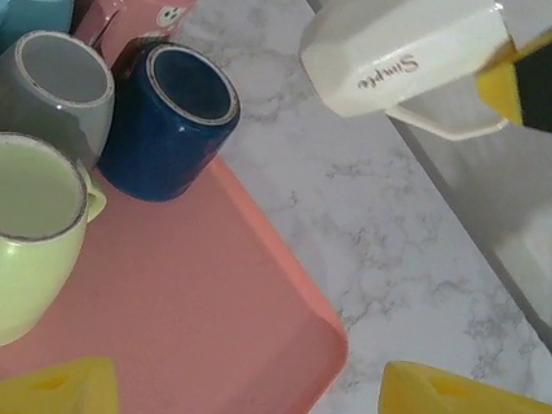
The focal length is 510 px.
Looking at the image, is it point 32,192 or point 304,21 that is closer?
point 32,192

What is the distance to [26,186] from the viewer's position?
0.215 metres

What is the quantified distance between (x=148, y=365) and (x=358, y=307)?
223 mm

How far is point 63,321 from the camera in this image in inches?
11.66

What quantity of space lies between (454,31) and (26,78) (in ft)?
0.726

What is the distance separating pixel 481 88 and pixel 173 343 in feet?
0.816

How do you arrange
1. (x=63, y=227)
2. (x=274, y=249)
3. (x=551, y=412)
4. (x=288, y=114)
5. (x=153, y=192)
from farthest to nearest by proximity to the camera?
(x=288, y=114) > (x=274, y=249) > (x=153, y=192) > (x=63, y=227) > (x=551, y=412)

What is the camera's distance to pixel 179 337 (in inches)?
13.34

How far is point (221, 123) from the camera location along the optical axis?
0.345 metres

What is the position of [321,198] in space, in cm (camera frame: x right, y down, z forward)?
(4.5, -0.8, 52.2)

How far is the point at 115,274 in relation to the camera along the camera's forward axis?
1.093 feet

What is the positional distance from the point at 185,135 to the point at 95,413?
26.5cm

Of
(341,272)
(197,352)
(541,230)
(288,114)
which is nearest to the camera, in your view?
(197,352)

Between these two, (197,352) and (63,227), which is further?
(197,352)

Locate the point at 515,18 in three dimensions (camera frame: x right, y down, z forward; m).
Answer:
(0.297, -0.234, 0.656)

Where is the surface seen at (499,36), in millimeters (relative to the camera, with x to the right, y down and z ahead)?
(118, -90, 277)

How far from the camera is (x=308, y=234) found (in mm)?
482

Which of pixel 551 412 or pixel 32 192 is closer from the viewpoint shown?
pixel 551 412

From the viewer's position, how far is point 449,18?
0.272 m

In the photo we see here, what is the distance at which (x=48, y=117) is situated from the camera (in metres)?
0.251

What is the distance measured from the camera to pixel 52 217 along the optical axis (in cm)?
21.5

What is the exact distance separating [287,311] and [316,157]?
0.202 metres

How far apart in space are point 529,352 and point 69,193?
1.951ft
